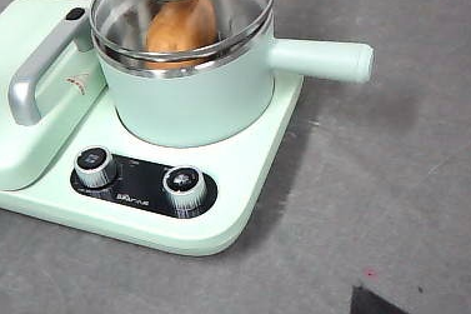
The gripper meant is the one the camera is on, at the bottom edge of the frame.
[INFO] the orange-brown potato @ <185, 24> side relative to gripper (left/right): right
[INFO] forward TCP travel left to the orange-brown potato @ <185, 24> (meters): 0.37
